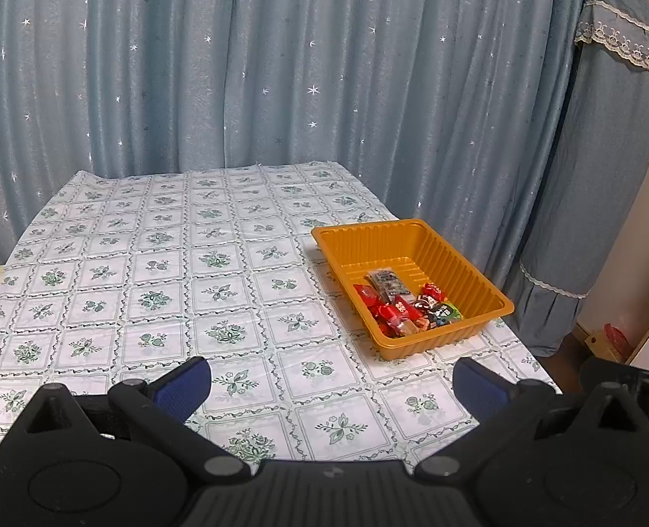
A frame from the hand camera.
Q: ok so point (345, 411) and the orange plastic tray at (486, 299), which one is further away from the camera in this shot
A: I think the orange plastic tray at (486, 299).
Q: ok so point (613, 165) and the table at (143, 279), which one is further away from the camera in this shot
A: I think point (613, 165).
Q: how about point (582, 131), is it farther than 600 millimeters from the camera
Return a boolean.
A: True
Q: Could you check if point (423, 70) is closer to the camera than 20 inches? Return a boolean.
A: False
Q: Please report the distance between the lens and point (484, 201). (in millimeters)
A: Roughly 1417 millimeters from the viewpoint.
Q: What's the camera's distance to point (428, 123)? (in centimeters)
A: Looks like 108.9 centimeters.
